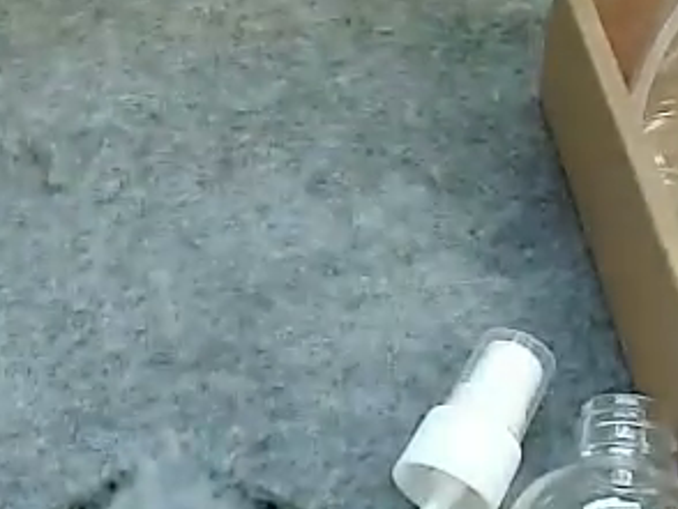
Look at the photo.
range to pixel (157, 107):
29 cm.
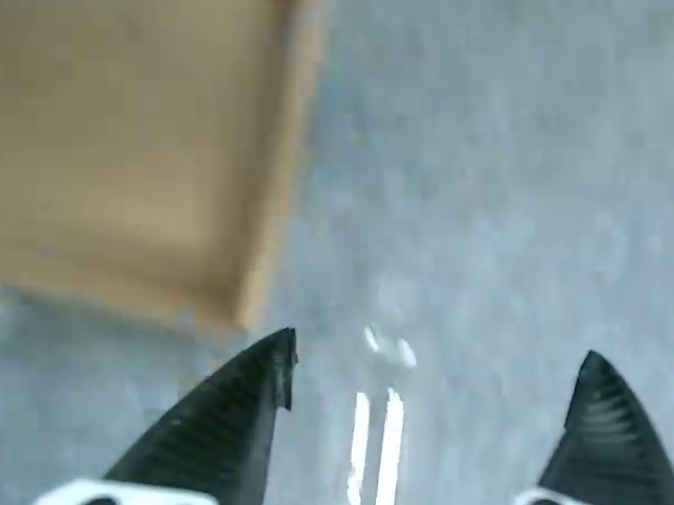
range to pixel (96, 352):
21 cm.
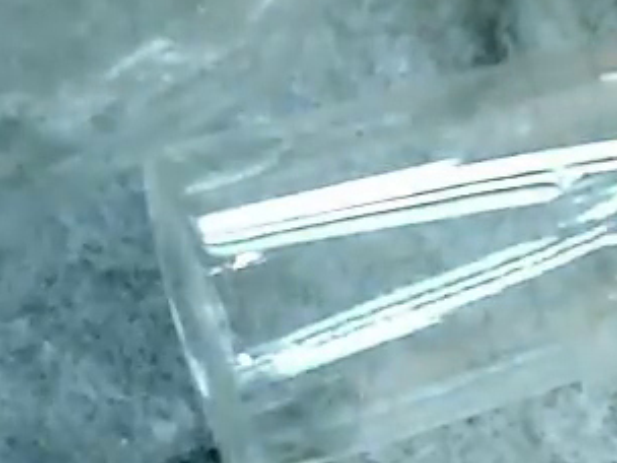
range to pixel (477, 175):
14 cm.
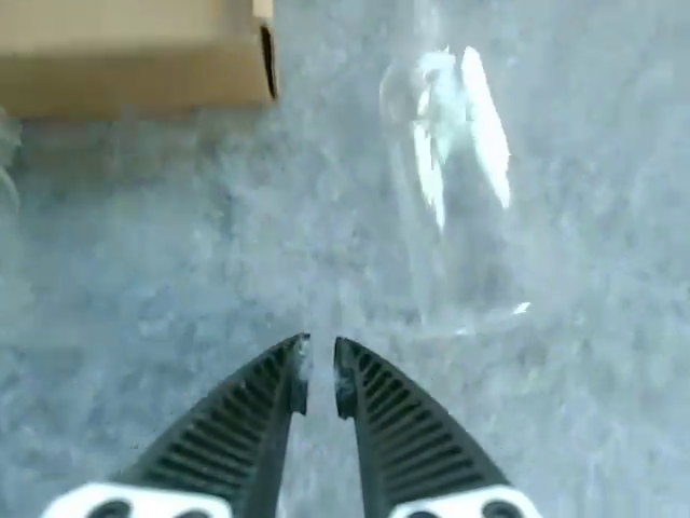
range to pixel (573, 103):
19 cm.
